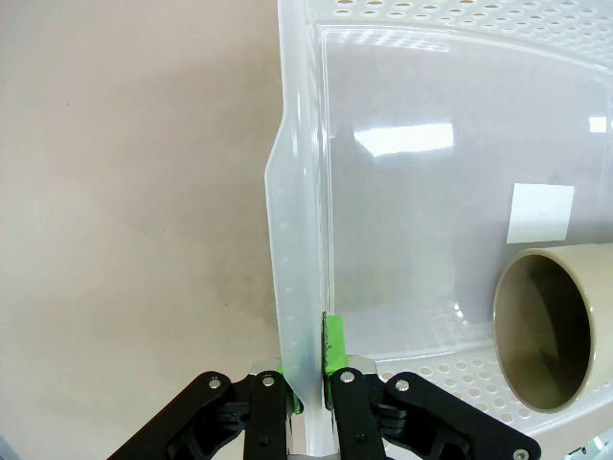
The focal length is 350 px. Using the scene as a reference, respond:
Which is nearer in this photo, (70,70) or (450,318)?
(70,70)

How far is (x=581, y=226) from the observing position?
16.6 centimetres

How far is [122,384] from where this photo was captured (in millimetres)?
206

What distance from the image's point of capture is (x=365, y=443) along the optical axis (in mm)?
72

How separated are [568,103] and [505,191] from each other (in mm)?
66

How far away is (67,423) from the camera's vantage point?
226mm

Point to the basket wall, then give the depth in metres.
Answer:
(296, 240), 0.093 metres

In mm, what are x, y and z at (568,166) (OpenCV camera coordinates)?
(148, -39, 154)

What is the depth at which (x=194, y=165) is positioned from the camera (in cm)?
15.8

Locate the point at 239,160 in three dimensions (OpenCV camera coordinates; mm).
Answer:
(-31, -35, 157)

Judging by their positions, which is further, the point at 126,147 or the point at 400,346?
the point at 400,346

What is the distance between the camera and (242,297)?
18.2cm

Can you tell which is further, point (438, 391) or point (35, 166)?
point (35, 166)

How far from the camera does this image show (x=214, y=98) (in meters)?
0.147

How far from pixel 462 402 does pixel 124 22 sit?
0.206 meters

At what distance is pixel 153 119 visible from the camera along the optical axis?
149mm

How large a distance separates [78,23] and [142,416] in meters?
0.262
